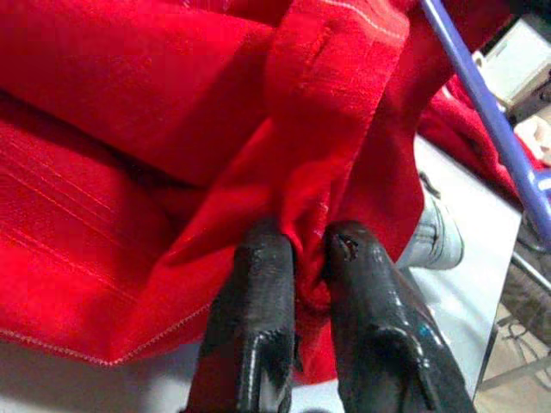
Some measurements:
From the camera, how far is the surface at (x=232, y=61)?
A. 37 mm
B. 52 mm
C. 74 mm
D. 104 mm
D
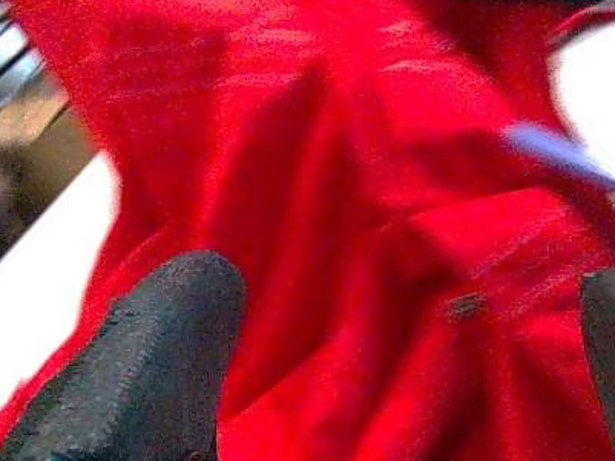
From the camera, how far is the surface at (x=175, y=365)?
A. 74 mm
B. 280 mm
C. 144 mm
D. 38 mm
A
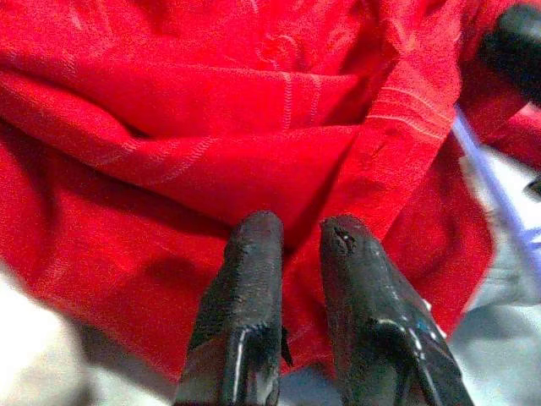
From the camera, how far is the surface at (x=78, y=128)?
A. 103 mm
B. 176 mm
A
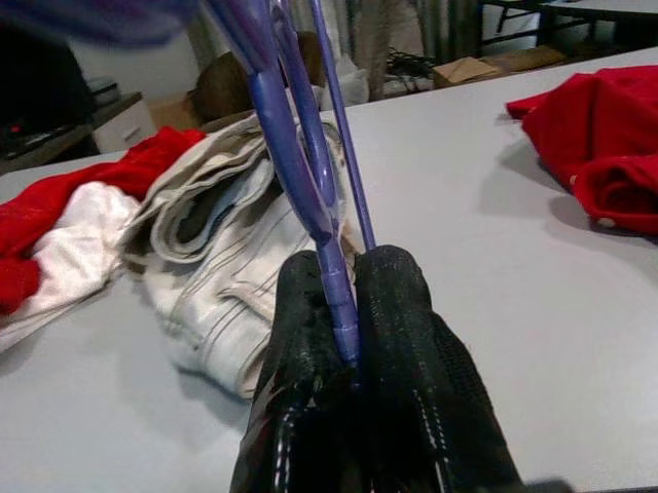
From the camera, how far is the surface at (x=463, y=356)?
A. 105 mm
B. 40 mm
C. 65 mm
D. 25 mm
C
